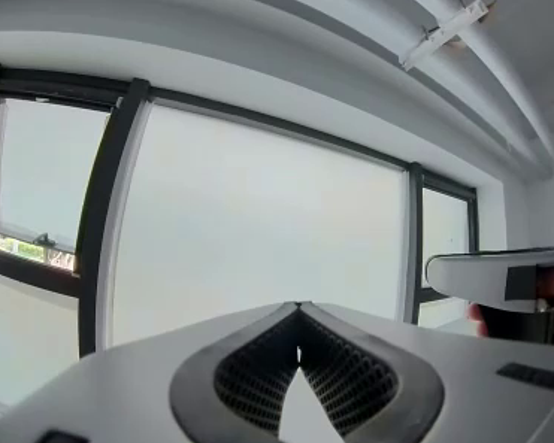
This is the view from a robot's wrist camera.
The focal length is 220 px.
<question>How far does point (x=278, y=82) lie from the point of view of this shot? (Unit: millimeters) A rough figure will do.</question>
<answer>Approx. 749 mm.</answer>
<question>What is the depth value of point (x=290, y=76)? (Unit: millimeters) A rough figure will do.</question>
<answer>Approx. 739 mm.</answer>
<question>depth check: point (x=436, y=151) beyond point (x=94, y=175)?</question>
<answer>Yes.</answer>
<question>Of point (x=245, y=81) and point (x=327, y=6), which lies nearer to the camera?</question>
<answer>Point (x=327, y=6).</answer>
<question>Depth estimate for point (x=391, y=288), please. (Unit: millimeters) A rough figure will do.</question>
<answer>Approx. 1273 mm.</answer>
